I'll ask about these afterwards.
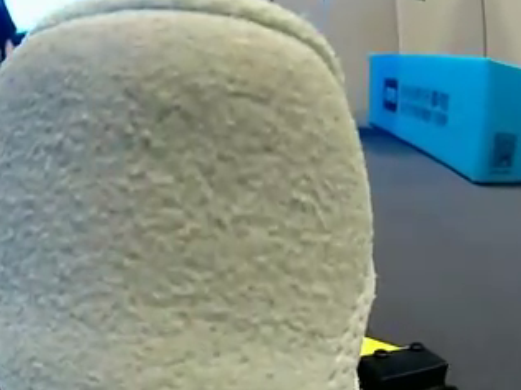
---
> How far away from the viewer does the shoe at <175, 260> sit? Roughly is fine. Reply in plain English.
I'd say 45mm.
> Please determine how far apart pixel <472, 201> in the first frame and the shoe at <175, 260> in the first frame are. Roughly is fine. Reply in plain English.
Close to 345mm.
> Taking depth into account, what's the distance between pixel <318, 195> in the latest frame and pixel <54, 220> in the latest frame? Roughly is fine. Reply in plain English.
My estimate is 38mm.
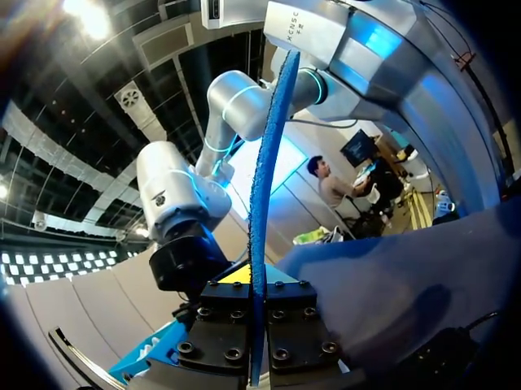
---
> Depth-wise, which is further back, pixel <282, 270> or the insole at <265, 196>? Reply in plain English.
The farther one is pixel <282, 270>.
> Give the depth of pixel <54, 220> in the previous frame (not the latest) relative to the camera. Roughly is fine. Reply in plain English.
Close to 42mm.
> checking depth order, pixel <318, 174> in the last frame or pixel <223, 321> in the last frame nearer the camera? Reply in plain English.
Looks like pixel <223, 321> in the last frame.
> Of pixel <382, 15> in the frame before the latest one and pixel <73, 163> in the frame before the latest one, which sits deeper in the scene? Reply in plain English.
Pixel <382, 15> in the frame before the latest one, by depth.
